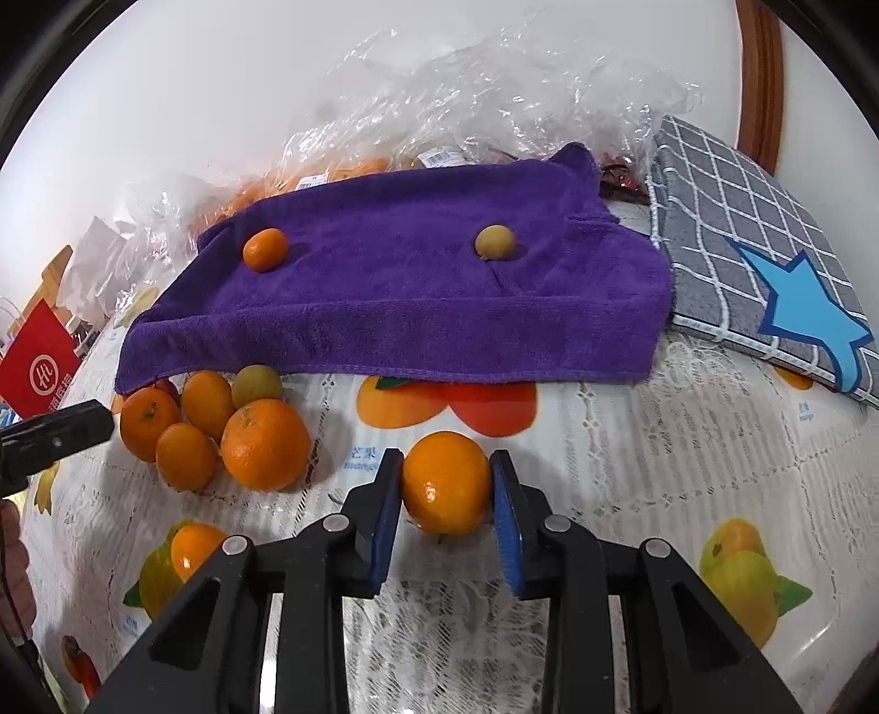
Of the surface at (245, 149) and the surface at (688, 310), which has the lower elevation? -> the surface at (688, 310)
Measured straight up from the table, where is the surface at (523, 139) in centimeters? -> ~5.1 centimeters
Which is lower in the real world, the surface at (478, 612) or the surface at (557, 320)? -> the surface at (478, 612)
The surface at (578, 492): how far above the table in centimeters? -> ~0.0 centimeters
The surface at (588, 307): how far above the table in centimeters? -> ~3.6 centimeters
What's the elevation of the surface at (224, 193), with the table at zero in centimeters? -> ~5.3 centimeters
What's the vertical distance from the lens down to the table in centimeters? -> ~12.5 centimeters
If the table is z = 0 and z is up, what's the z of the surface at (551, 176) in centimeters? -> ~2.9 centimeters
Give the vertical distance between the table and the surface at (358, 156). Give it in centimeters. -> ~4.3 centimeters
